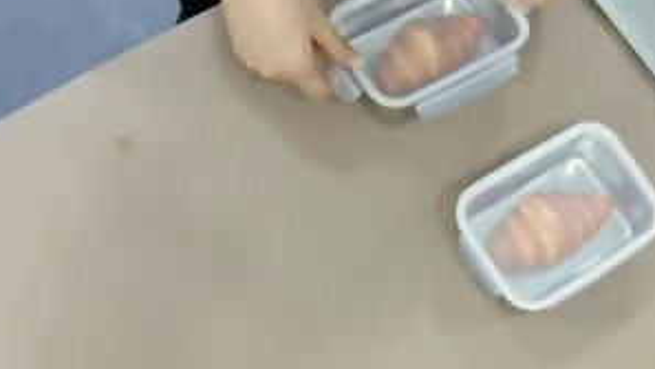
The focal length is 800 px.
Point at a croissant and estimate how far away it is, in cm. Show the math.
Position in the image: (550, 224)
Opposite edges: (527, 197), (569, 254)
Size in pixels = sqrt((569 - 527)**2 + (254 - 197)**2) = 71 px
Real size ~ 6.9 cm
Distance from the camera = focal length * real size / size in pixels = 800 * 6.9 / 71 = 77.7 cm
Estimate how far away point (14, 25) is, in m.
1.871
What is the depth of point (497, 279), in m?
0.715
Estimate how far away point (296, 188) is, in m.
0.801
